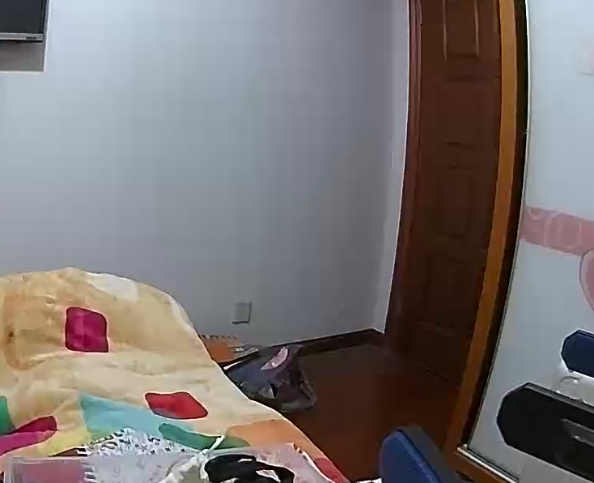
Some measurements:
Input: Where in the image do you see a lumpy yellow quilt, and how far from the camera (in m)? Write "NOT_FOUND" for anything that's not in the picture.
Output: (x=31, y=358), 0.73 m
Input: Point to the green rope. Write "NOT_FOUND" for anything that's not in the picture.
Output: NOT_FOUND
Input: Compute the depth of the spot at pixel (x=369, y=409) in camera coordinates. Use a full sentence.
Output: The spot at pixel (x=369, y=409) lies at roughly 1.93 m from the camera.
